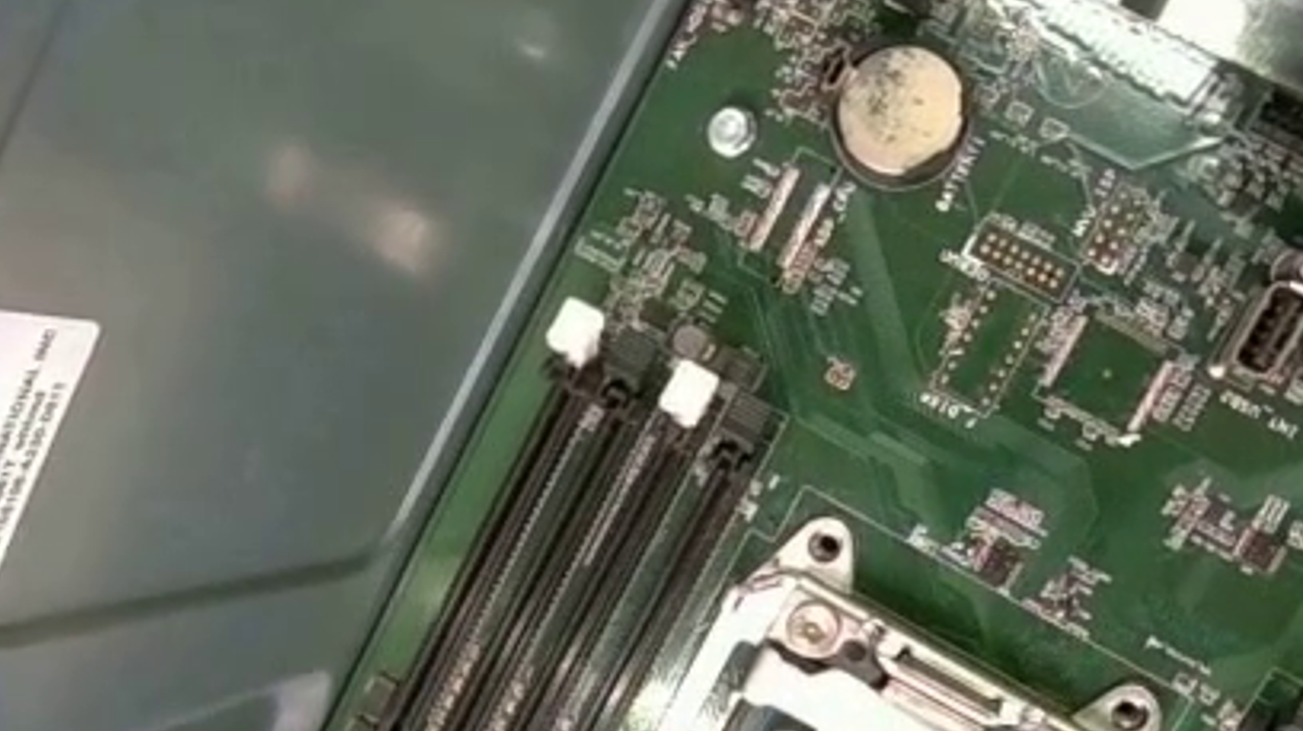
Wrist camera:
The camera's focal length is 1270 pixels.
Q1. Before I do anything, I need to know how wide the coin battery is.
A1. 0.8 inches, roughly.

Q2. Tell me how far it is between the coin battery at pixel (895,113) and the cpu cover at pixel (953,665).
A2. I'd say 3.5 inches.

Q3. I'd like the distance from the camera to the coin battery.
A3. The depth is 7.8 inches.

